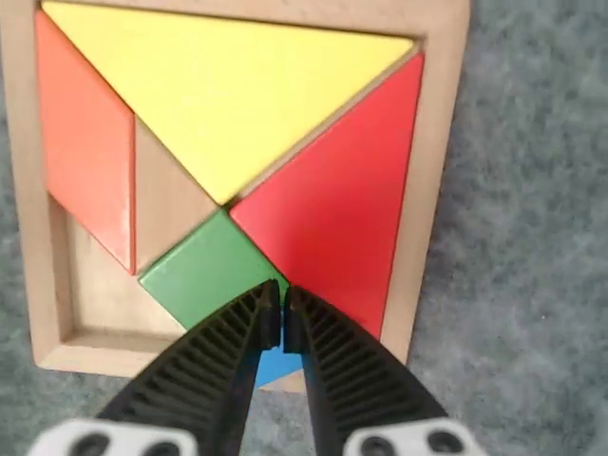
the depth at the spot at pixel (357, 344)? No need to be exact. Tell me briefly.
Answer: Depth: 10 cm.
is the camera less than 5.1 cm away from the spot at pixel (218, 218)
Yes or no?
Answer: No.
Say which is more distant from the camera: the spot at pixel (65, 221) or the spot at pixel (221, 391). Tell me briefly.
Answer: The spot at pixel (65, 221) is further.
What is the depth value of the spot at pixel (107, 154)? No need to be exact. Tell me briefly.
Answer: Its depth is about 12 cm.
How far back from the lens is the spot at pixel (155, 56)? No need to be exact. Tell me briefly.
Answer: 12 cm.
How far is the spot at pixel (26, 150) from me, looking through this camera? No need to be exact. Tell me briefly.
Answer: The camera is 13 cm from the spot at pixel (26, 150).
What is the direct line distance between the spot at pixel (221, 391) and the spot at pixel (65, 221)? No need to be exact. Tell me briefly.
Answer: ~8 cm
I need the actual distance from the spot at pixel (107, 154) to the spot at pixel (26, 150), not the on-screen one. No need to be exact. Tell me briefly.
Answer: That's roughly 3 cm.
